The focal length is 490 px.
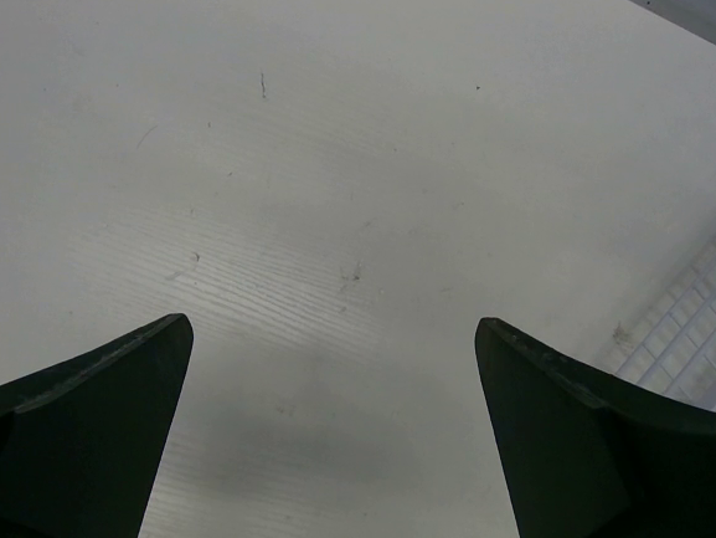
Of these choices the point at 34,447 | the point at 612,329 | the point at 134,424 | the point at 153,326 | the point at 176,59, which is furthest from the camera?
the point at 612,329

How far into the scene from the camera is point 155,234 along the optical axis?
0.277 metres

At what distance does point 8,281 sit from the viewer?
0.843 feet

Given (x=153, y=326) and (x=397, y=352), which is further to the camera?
(x=397, y=352)

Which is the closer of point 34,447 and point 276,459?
point 34,447

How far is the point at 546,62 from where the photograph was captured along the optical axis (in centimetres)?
35.2

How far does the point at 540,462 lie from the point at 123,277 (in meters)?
0.242

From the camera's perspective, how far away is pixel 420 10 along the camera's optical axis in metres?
0.335

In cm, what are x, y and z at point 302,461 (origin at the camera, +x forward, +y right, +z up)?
(27.8, -3.2, -11.1)

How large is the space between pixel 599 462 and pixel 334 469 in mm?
228

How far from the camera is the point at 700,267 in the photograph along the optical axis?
1.180 feet

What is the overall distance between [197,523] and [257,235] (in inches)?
6.45

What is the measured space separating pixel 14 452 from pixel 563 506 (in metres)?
0.094

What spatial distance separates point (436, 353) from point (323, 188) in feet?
0.410

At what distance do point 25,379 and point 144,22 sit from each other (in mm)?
272

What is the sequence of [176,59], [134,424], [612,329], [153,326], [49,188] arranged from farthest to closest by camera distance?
[612,329] > [176,59] > [49,188] > [153,326] > [134,424]

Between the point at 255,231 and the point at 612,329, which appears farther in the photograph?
the point at 612,329

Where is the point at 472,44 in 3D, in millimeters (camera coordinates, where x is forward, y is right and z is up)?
(340, 80, 158)

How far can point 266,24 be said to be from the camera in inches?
12.16

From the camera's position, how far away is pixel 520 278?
325 millimetres

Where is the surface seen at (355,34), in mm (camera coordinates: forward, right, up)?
(322, -2, 156)

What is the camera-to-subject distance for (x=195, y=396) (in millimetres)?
270

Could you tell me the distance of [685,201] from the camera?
36.4 cm
